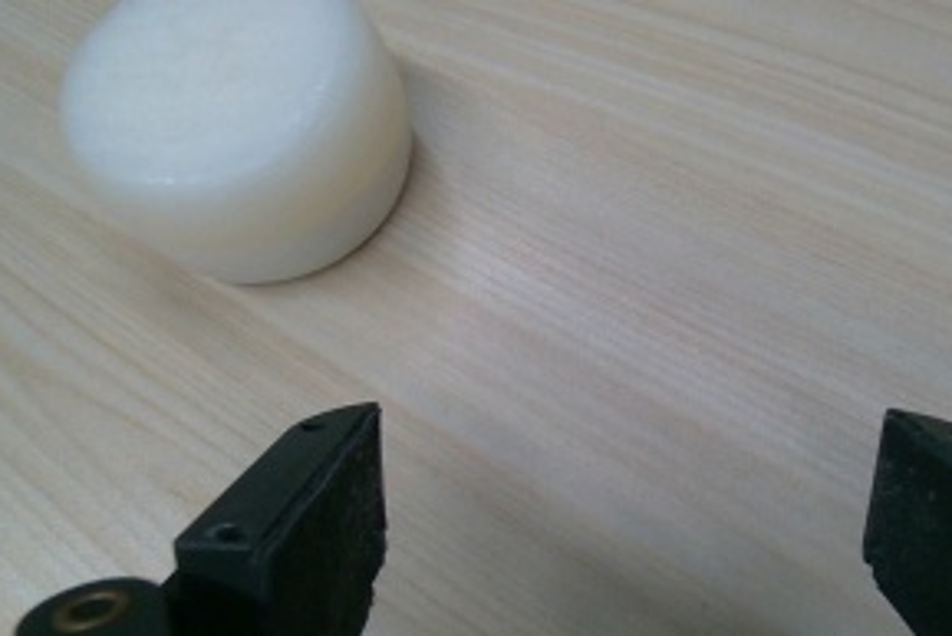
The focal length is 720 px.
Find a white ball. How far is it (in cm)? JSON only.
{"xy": [238, 126], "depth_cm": 13.2}
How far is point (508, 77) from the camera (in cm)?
17.3
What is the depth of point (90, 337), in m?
0.16
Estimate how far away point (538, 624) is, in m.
0.13
